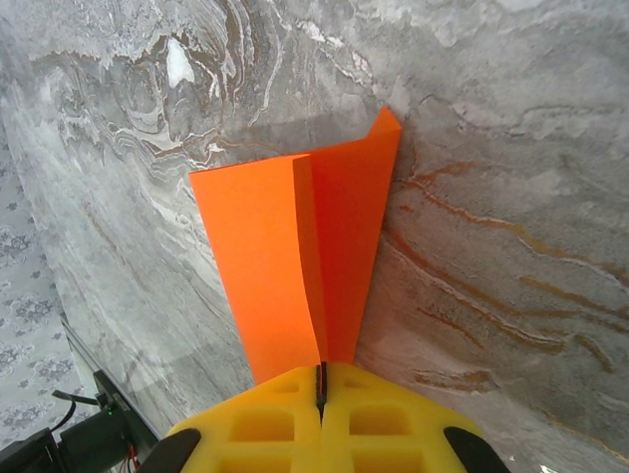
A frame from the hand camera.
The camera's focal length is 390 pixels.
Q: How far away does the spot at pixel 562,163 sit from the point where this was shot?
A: 2.7 inches.
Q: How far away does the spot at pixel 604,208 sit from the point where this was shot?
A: 2.6 inches.
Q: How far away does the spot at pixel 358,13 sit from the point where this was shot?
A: 3.6 inches.
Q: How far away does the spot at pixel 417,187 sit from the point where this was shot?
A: 3.6 inches.
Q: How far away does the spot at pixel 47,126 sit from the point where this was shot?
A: 13.4 inches.
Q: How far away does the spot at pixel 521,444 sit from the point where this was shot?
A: 3.6 inches.
